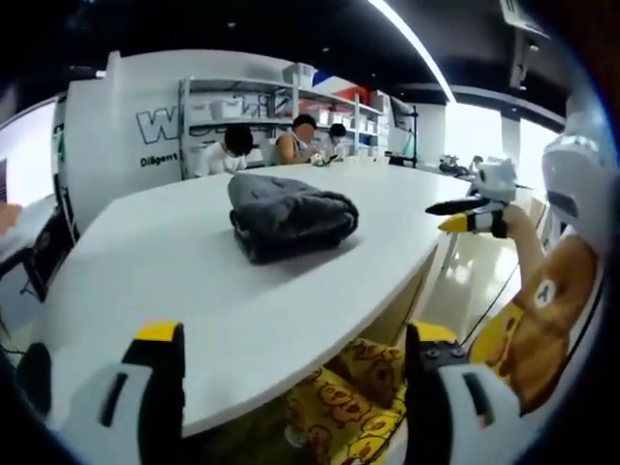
From where this photo was taken, how far away is the grey towel at [291, 215]? Use centimetres. Number only. Answer: 32.7
Depth reading at the white table at [145, 282]? Use centimetres. Number only. Answer: 26.1
From the camera, how far is pixel [186, 165]? Use centimetres. Number only. Answer: 221.4
Camera-to-pixel [378, 93] range? Use centimetres. Number only. Answer: 451.1
distance camera pixel [258, 264]
Use centimetres. Number only. Answer: 32.8
